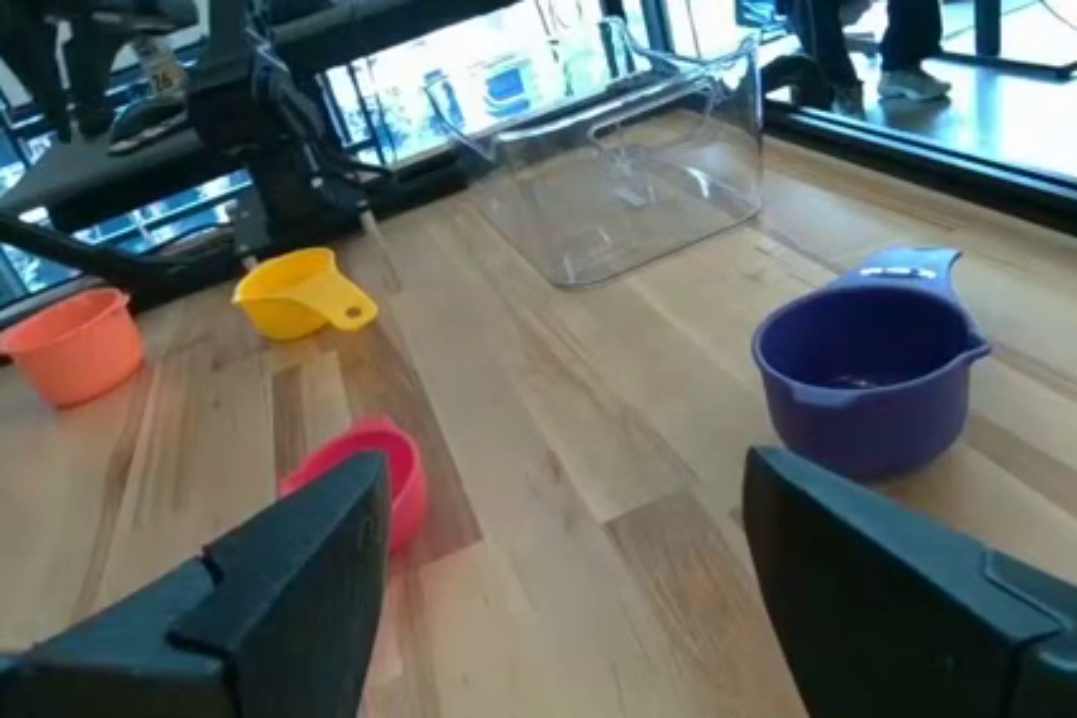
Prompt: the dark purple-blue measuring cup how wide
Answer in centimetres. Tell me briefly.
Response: The real width of the dark purple-blue measuring cup is roughly 7.4 cm.

